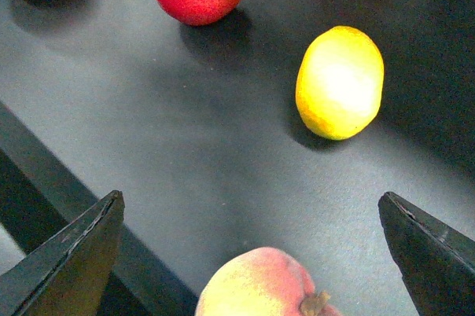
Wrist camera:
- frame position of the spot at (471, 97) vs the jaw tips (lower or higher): higher
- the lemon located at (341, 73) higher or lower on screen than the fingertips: higher
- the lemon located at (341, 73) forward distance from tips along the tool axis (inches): 4.3
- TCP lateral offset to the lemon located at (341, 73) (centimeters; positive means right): +6.4
